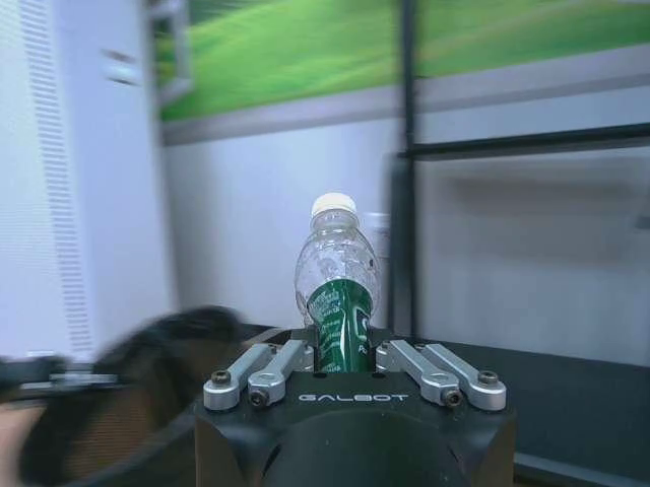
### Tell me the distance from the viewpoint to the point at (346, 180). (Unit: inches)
About 44 in from the camera.

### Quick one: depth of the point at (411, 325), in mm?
It's about 983 mm away.

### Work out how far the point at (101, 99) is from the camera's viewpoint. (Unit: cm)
The camera is 92 cm from the point at (101, 99).

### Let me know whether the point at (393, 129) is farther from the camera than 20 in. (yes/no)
yes

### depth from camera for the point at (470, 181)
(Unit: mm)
It's roughly 990 mm from the lens.

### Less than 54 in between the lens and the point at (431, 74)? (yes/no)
yes

